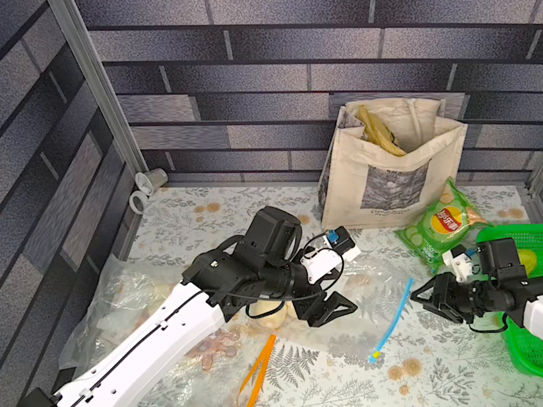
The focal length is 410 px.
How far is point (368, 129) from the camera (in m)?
0.996
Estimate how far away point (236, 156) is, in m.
1.198
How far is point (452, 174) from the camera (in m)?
1.038
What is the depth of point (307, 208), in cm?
118.3
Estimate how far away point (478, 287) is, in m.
0.739
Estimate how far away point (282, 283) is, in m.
0.596
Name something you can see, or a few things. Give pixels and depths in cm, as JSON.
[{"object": "beige canvas tote bag", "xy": [364, 187], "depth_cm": 101.0}, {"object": "yellow snack packet in tote", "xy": [377, 132], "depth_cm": 96.7}]
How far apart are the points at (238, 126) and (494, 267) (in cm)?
75.5
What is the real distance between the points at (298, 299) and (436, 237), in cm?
51.7
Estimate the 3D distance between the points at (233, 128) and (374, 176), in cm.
42.8
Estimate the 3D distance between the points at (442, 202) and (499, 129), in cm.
30.0
